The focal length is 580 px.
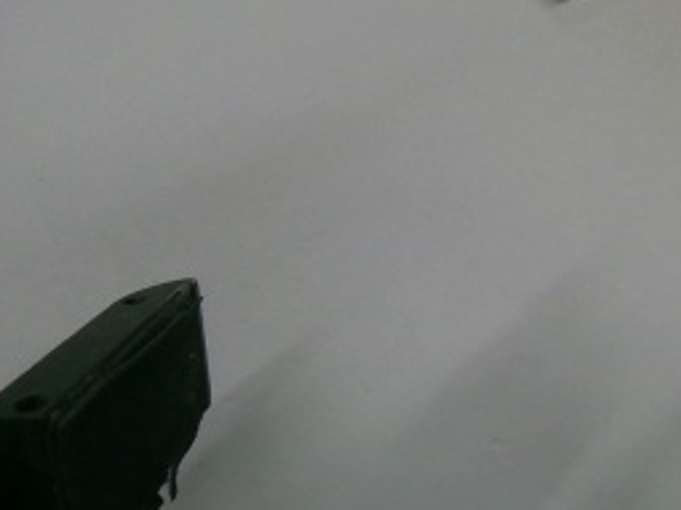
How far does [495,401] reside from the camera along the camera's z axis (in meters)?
0.119

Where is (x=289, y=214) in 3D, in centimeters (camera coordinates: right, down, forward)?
(-1.2, -1.0, 14.6)

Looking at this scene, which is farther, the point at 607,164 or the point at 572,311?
the point at 607,164

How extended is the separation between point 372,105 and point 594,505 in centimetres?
11.6

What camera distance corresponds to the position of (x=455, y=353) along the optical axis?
4.94 inches

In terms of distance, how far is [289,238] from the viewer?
0.142 meters

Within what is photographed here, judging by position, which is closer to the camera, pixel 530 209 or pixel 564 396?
pixel 564 396

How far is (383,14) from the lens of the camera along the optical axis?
18.8 cm

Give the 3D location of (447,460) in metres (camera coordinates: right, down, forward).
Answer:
(0.021, 0.041, 0.113)

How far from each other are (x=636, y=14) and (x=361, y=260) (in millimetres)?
138

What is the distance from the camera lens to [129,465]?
7.2cm

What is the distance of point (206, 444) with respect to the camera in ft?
0.382

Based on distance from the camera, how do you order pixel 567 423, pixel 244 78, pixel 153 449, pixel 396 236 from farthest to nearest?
pixel 244 78 > pixel 396 236 > pixel 567 423 > pixel 153 449

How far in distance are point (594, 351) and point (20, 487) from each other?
0.110 m

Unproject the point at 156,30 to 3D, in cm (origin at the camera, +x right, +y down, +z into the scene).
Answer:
(-5.5, -6.8, 18.3)

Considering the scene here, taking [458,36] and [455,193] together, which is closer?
[455,193]

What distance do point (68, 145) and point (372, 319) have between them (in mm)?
93

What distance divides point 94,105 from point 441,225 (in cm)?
10.0

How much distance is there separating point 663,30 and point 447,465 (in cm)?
16.4

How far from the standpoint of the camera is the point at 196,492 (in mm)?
112

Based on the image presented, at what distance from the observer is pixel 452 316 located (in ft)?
0.427

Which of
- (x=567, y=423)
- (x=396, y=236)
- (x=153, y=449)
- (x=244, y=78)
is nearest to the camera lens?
(x=153, y=449)

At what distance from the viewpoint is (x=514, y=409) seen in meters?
0.118
